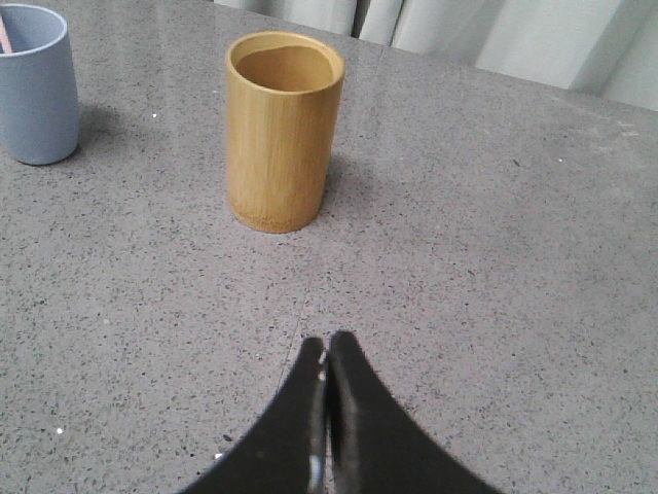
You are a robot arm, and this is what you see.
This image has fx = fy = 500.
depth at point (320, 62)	374 millimetres.
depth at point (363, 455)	68 millimetres.
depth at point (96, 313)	334 millimetres.
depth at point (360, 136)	515 millimetres.
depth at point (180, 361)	319 millimetres.
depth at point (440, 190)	472 millimetres.
